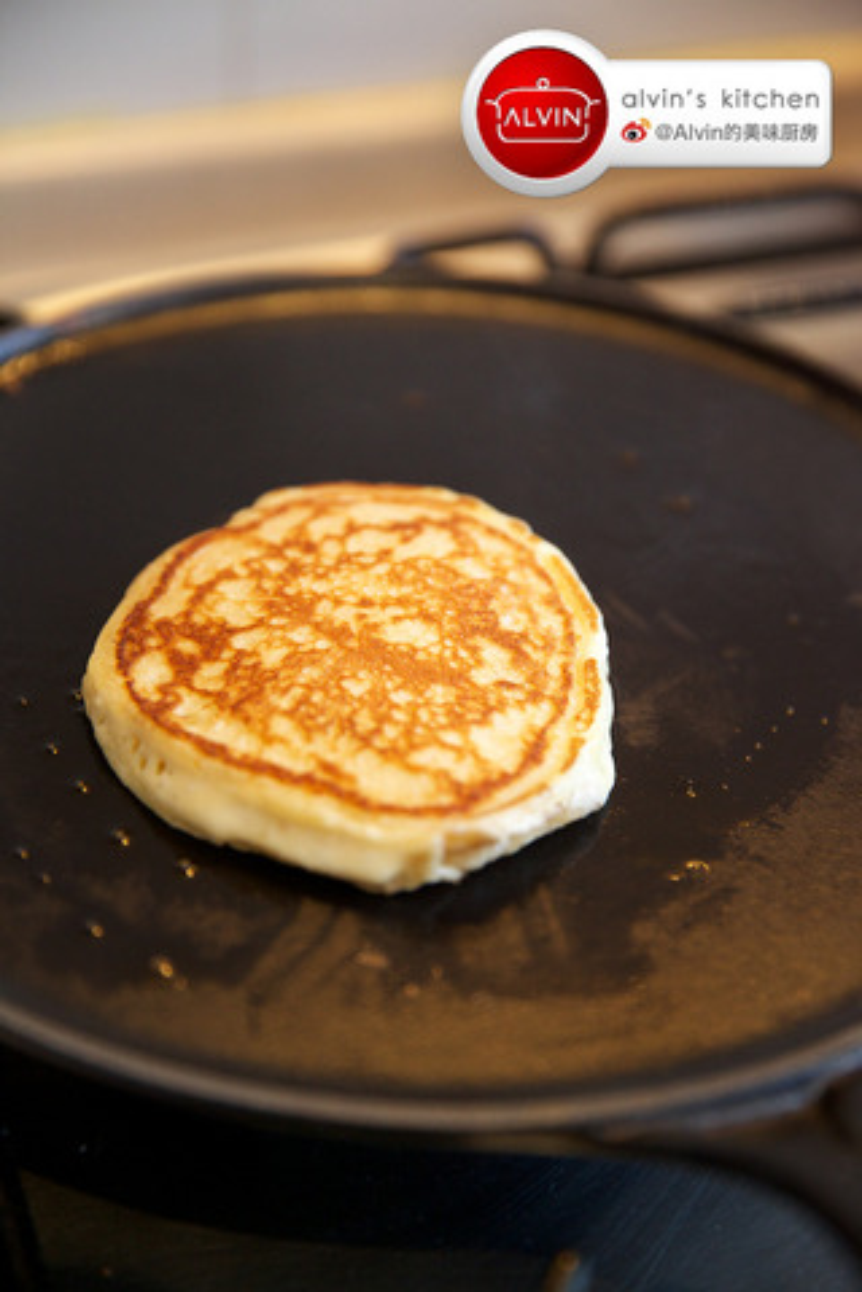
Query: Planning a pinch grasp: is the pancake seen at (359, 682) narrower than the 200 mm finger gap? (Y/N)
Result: Y
